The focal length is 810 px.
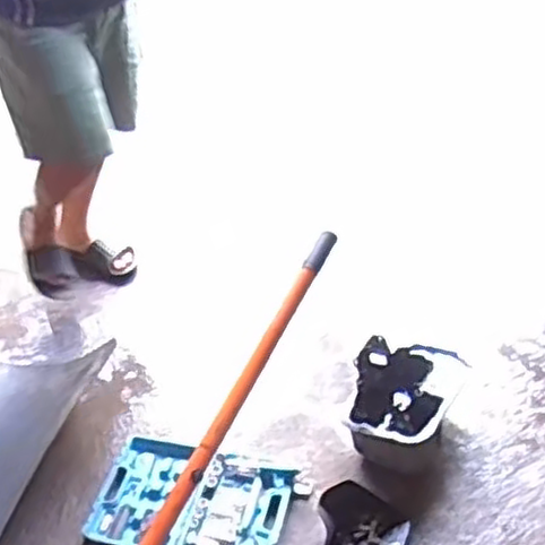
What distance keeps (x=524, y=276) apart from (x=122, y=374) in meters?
1.170

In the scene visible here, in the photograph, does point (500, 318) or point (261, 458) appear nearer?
point (261, 458)

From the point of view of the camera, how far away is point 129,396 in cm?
201.0

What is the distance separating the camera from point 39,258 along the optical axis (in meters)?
2.228

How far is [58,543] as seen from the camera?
66.12 inches

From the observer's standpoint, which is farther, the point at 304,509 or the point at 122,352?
the point at 122,352

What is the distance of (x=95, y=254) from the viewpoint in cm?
235.3

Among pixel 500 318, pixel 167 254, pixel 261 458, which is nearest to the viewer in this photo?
pixel 261 458

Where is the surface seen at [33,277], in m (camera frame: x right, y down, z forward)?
(-0.648, 0.014, 2.218)

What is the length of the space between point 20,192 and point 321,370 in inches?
49.42

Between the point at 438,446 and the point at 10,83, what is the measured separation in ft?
4.197

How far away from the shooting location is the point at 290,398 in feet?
6.530

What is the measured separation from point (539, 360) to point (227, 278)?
88.1cm

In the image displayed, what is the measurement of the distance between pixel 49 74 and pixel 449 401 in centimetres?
115.4

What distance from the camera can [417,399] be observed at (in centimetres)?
187.1

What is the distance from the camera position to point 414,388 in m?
1.902

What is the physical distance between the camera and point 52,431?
1903 millimetres

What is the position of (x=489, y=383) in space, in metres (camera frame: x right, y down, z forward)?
(0.531, 0.273, 1.977)

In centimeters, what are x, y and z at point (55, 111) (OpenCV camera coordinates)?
(-48.3, -36.0, 182.7)

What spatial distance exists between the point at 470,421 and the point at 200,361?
70.0 cm

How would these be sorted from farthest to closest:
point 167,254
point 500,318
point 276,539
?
1. point 167,254
2. point 500,318
3. point 276,539

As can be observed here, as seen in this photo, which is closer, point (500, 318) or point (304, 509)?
point (304, 509)

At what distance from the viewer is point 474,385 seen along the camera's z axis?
6.366 ft
